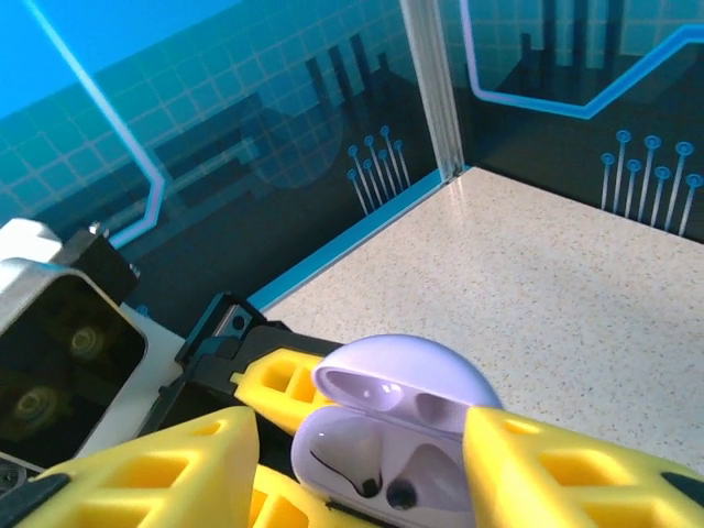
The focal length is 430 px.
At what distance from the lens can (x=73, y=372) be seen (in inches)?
4.41

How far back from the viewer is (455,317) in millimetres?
594

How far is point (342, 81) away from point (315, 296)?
0.358m

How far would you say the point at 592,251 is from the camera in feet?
1.979

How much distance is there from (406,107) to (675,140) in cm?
43.0

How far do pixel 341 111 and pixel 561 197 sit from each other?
39.4cm

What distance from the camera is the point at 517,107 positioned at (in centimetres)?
68.5

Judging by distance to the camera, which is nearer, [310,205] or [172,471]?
[172,471]

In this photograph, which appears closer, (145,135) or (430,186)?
(145,135)

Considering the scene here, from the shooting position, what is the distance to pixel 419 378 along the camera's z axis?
95mm

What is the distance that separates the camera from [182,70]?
1.903 feet

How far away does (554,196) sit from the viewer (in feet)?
2.333

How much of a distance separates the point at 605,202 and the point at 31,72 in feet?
2.572

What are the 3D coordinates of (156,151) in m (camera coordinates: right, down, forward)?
(-0.278, -0.166, 0.605)

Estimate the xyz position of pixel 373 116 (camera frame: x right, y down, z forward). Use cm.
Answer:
(3.5, -27.2, 76.8)

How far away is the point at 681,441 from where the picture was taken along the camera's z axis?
40.4 cm

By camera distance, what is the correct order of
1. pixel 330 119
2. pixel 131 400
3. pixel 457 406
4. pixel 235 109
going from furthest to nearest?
pixel 330 119 → pixel 235 109 → pixel 131 400 → pixel 457 406

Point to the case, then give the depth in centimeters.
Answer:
[385, 455], 10.5 centimeters
